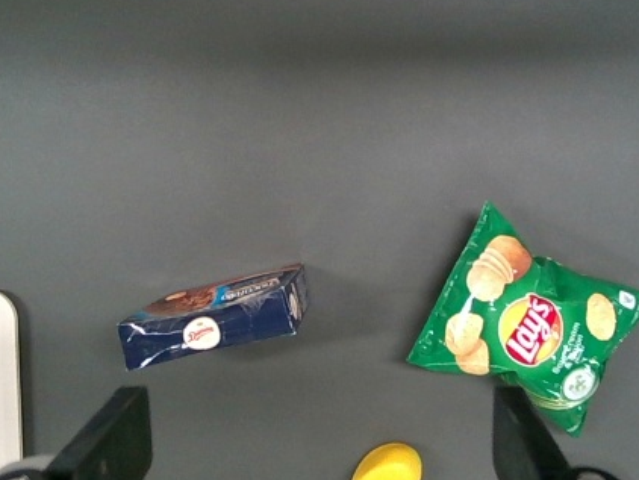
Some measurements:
Compared with the point at (191, 335), is the point at (386, 291) closer to the camera? Return a boolean.
false

I'd like to know the distance between the point at (314, 56) and the point at (11, 65). Give it in inches. Roughly is fine. Leave out the unit.
12

What is the depth value of the point at (11, 65)? Give it in inches. Roughly is fine. Leave out the unit.
25

So how far away from us is the point at (177, 418) in this picture? Give it in inches. Roughly is fine. Leave out the unit.
26

